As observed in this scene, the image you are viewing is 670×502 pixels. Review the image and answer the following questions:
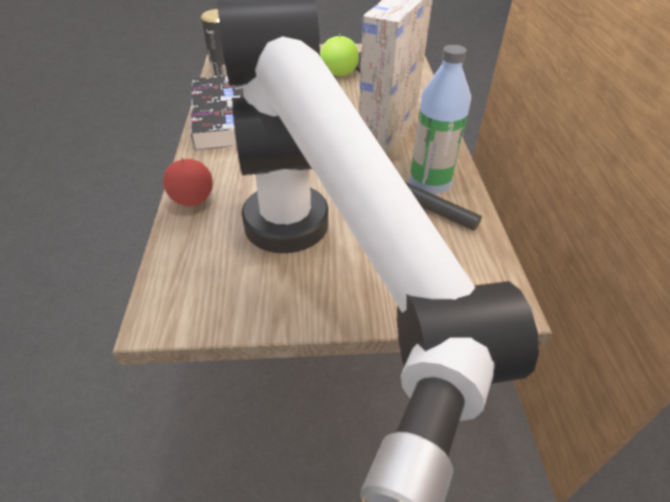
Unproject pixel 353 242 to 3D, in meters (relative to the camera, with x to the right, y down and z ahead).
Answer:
(0.026, -0.013, 0.676)

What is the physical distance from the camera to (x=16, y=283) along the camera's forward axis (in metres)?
1.424

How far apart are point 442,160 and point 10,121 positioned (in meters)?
2.137

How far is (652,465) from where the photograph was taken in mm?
1062

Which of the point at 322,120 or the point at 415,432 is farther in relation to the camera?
the point at 322,120

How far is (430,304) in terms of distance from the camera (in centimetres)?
42.3

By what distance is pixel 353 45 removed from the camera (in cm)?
100.4

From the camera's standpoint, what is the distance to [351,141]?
467 millimetres

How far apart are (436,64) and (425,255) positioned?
236.7 centimetres

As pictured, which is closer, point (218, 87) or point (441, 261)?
point (441, 261)

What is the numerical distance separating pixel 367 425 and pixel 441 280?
792 mm

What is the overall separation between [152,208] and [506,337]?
1509mm

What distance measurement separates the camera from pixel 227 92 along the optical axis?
3.014 ft

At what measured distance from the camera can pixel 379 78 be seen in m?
0.719

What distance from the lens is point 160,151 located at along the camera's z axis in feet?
6.335

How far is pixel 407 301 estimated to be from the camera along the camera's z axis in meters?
0.441

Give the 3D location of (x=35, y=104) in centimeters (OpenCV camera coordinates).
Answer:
(-138.6, -68.0, 219.6)

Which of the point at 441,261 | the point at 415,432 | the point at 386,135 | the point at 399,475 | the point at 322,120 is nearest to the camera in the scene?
the point at 399,475

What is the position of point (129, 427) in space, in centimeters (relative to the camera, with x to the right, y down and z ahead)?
(-48.3, 41.4, 111.5)

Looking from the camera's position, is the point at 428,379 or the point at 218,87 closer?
the point at 428,379

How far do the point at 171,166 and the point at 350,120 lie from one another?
0.335 metres

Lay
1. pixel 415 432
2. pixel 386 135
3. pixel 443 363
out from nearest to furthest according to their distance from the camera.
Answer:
pixel 415 432, pixel 443 363, pixel 386 135

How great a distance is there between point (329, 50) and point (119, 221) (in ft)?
3.323
